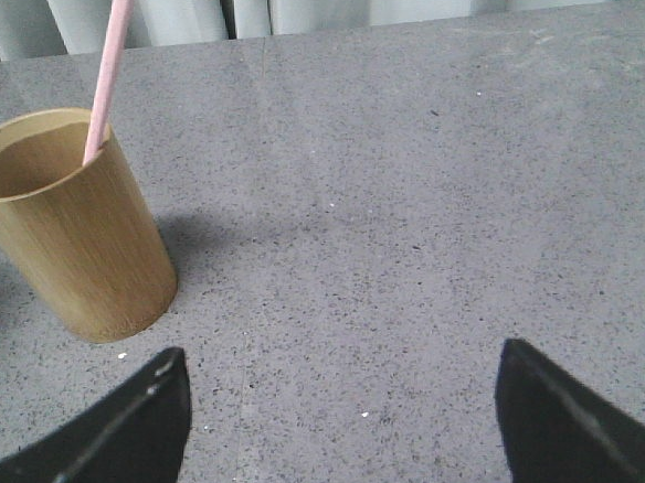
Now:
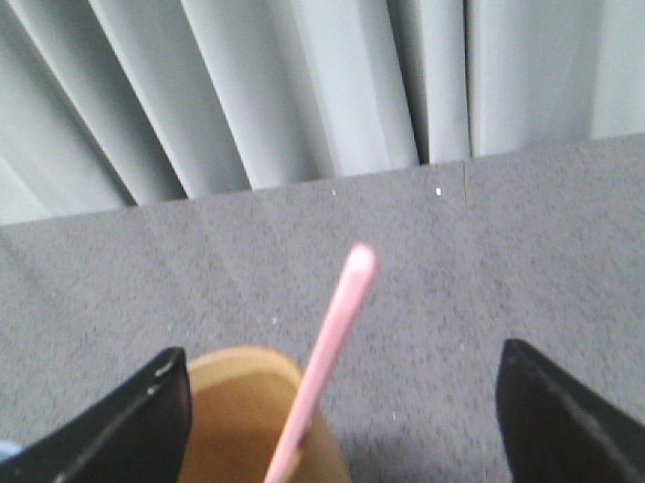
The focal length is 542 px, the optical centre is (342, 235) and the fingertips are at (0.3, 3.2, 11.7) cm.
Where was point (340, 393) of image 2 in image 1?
[150, 192]
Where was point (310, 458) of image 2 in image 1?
[108, 155]
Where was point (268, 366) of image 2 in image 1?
[79, 120]
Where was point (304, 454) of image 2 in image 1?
[103, 151]
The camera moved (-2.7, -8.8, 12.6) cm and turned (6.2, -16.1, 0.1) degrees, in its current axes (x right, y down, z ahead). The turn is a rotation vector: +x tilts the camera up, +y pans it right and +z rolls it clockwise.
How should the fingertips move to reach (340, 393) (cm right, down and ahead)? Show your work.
In image 1: (150, 192)
Lens distortion: small
Without the rotation = (150, 192) rotated by (-6.2, 16.1, -0.1) degrees = (310, 252)
Parallax in y = 252 - 393 = -141 px
Pixels from centre = 252 - 235 = 17 px
Depth = (focal length · move down - pixels from centre · move ahead) / parallax = (542 · (-8.8) - 17 · 12.6) / (-141) = (-4769.6 - 214.2) / (-141) = -4983.8 / (-141) = 35.3 cm
Right of the camera = (x - centre x) · depth / focal length = (340 - 342) · 35.3 / 542 = -0.1 cm
Down from the camera = (y - centre y) · depth / focal length = (393 - 235) · 35.3 / 542 = 10.3 cm
From the fingertips = (right, down, depth) - fingertips = (-0.1, 10.3, 35.3) - (0.3, 3.2, 11.7) = (-0.4, 7.1, 23.6) cm
Between the fingers? no
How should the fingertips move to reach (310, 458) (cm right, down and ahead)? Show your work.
In image 1: (108, 155)
Lens distortion: small
Without the rotation = (108, 155) rotated by (-6.2, 16.1, -0.1) degrees = (274, 219)
Parallax in y = 219 - 458 = -239 px
Pixels from centre = 219 - 235 = -16 px
Depth = (focal length · move down - pixels from centre · move ahead) / parallax = (542 · (-8.8) - (-16) · 12.6) / (-239) = (-4769.6 - (-201.6)) / (-239) = -4568 / (-239) = 19.1 cm
Right of the camera = (x - centre x) · depth / focal length = (310 - 342) · 19.1 / 542 = -1.1 cm
Down from the camera = (y - centre y) · depth / focal length = (458 - 235) · 19.1 / 542 = 7.9 cm
From the fingertips = (right, down, depth) - fingertips = (-1.1, 7.9, 19.1) - (0.3, 3.2, 11.7) = (-1.4, 4.7, 7.4) cm
Between the fingers? no
